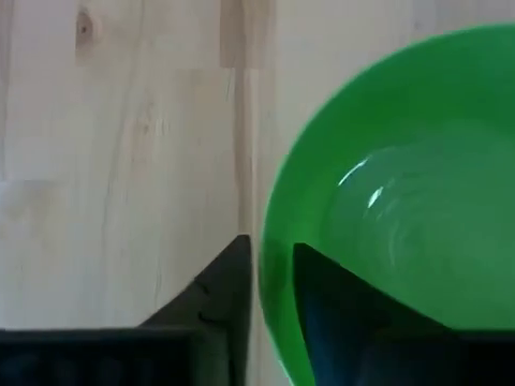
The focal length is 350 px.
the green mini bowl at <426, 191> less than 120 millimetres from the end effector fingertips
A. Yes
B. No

A.

